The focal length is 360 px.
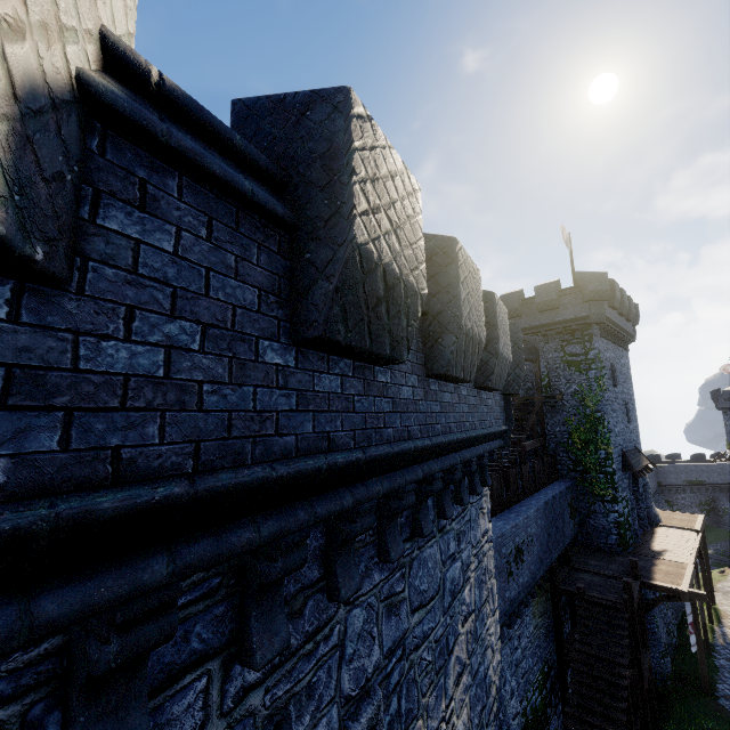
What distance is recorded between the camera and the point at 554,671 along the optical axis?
17500 mm

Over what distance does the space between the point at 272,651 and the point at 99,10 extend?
3.68 metres

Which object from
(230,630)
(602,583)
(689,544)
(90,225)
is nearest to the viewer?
(90,225)

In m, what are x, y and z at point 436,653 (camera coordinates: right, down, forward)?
(1.04, 4.21, 5.33)

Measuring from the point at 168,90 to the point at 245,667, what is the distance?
141 inches

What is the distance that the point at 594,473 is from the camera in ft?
74.2

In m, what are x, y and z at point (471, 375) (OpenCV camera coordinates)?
(1.62, 0.17, 5.56)

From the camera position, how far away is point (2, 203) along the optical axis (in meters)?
1.05

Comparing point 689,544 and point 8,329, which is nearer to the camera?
point 8,329

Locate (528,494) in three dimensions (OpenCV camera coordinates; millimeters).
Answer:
(8534, 6750, 19031)

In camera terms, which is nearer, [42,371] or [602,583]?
[42,371]

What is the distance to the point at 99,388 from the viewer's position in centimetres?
148

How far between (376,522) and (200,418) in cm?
300

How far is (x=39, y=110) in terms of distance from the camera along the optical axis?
4.00ft

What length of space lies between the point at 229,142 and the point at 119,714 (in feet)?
10.2

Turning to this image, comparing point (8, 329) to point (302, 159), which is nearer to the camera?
point (8, 329)

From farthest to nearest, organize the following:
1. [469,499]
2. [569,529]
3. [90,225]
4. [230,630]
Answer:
[569,529] > [469,499] > [230,630] > [90,225]

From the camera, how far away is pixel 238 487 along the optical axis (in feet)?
6.44

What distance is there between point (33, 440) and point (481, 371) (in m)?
6.45

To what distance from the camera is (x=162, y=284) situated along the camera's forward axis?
5.77ft

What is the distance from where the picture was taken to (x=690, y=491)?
4925 centimetres

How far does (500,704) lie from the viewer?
26.2ft

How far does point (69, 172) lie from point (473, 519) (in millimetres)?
8229
